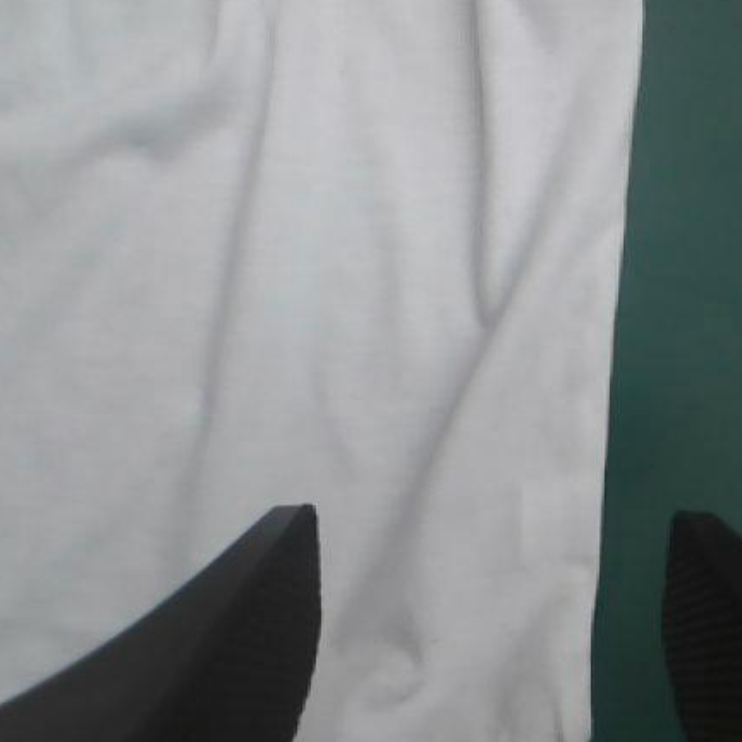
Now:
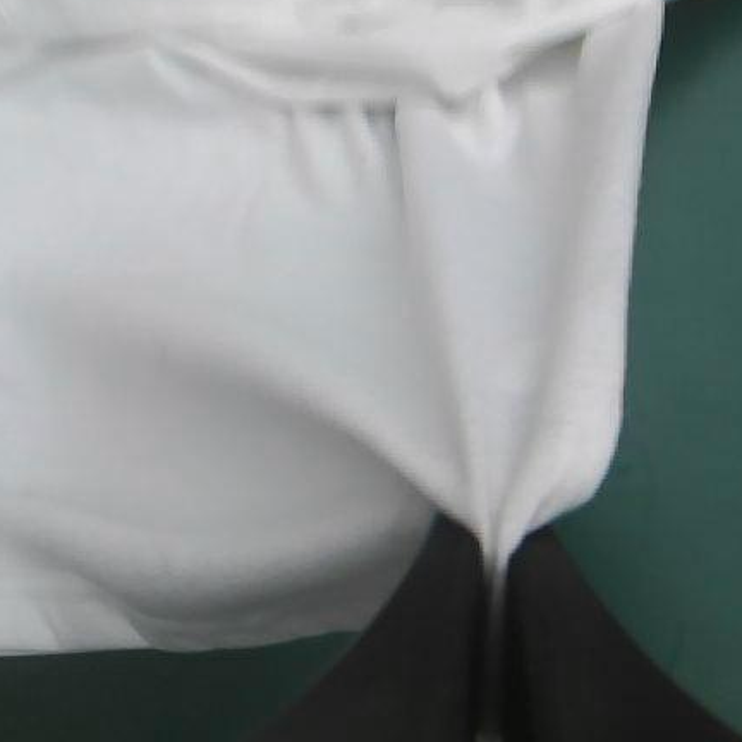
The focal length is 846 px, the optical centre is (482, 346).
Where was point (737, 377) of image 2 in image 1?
[706, 256]
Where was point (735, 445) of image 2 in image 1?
[696, 349]
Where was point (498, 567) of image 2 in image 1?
on the gripper
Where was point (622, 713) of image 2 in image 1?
on the gripper
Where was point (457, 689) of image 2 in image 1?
on the gripper
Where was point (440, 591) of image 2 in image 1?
on the gripper
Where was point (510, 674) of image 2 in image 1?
on the gripper
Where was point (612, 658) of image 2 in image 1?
on the gripper
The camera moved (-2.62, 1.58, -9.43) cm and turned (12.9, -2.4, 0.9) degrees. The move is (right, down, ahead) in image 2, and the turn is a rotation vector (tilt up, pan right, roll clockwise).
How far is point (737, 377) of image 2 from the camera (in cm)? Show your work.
Same point in image 1: (706, 256)
Lens distortion: small
Without the rotation = (706, 256) rotated by (-12.9, 2.4, -0.9) degrees = (745, 444)
Shift in y = 444 − 377 = 67 px
Pixels from centre = 444 − 346 = 98 px
Depth = (focal length × move down − pixels from centre × move ahead) ÷ shift = (846 × 1.58 − 98 × (-9.43)) ÷ 67 = (1336.68 − (-924.14)) ÷ 67 = 2260.82 ÷ 67 = 33.7 cm
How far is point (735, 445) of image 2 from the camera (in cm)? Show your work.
Same point in image 1: (696, 349)
Lens distortion: small
Without the rotation = (696, 349) rotated by (-12.9, 2.4, -0.9) degrees = (742, 540)
Shift in y = 540 − 445 = 95 px
Pixels from centre = 540 − 346 = 194 px
Depth = (focal length × move down − pixels from centre × move ahead) ÷ shift = (846 × 1.58 − 194 × (-9.43)) ÷ 95 = (1336.68 − (-1829.42)) ÷ 95 = 3166.1 ÷ 95 = 33.3 cm
